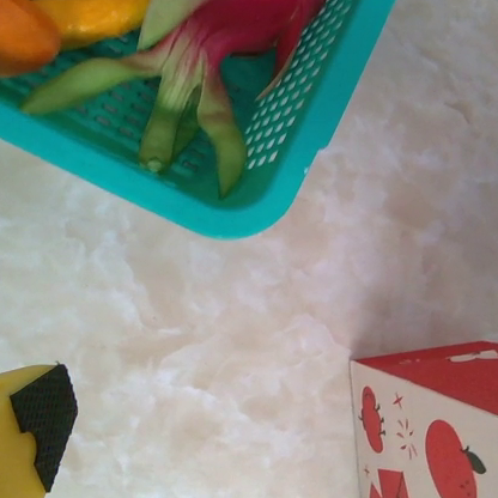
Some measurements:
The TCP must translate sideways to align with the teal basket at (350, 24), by 23 millimeters to the right.
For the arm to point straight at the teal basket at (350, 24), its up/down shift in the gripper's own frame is 57 millimeters up.
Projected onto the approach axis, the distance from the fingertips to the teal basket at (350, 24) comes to 187 millimeters.
